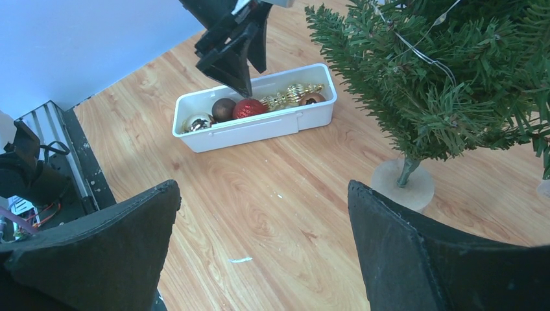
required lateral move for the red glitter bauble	left
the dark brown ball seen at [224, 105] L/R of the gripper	left
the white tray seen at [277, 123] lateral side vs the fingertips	right
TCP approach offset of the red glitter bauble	275 millimeters
